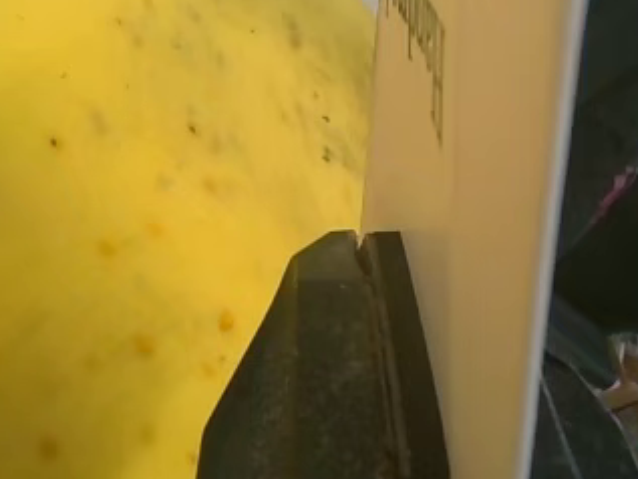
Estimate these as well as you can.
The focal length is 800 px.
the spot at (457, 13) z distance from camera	65 mm
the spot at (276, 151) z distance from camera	255 mm
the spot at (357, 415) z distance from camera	63 mm
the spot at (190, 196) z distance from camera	207 mm
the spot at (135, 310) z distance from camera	171 mm
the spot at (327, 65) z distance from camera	323 mm
